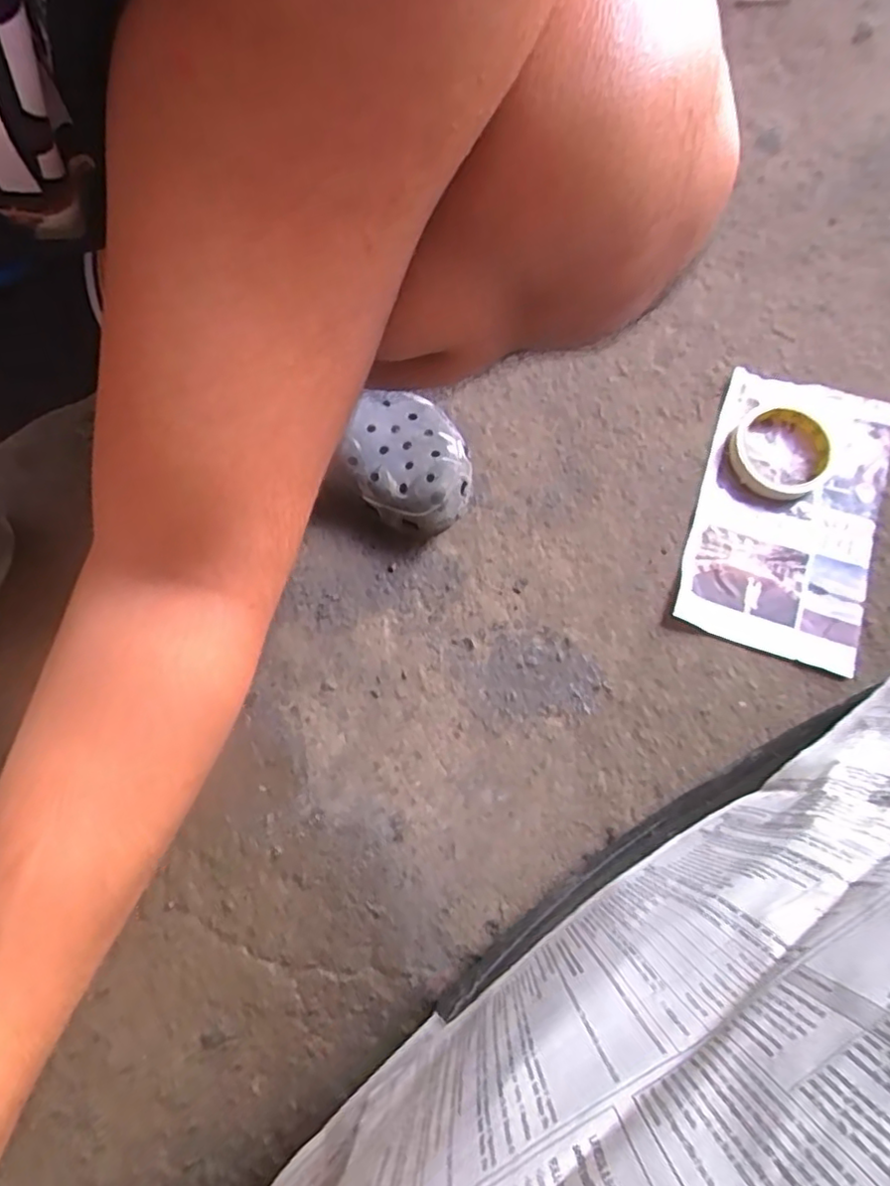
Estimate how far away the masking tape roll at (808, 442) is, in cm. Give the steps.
Opposite edges: (725, 453), (831, 453)
Actual size ≈ 9.9 cm
Apparent size = 831 - 725 = 106 px
Focal length ≈ 620 px
Distance from the camera = focal length × actual size / apparent size = 620 × 9.9 / 106 = 57.9 cm
